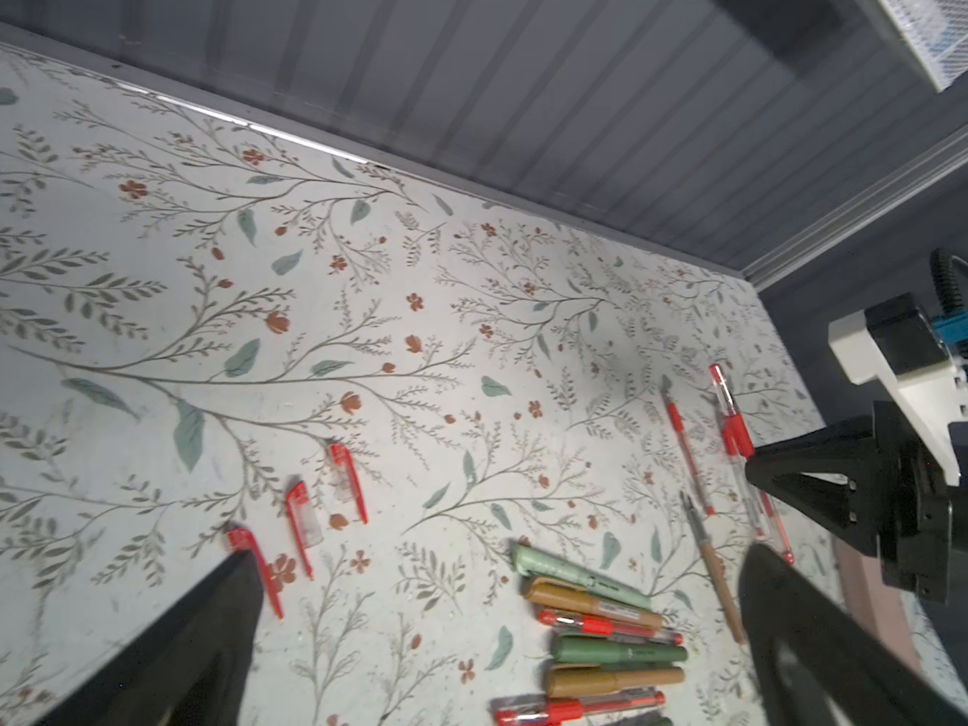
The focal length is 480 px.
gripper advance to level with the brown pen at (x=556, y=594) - 0.157 metres
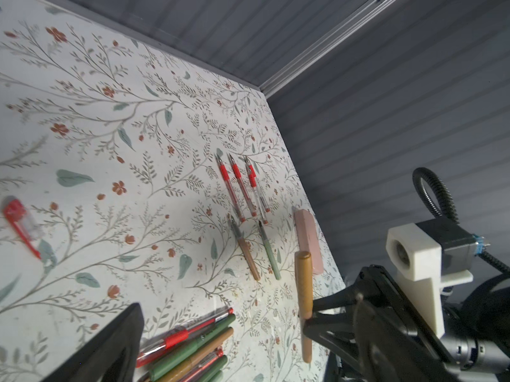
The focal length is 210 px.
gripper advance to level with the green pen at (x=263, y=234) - 0.308 metres
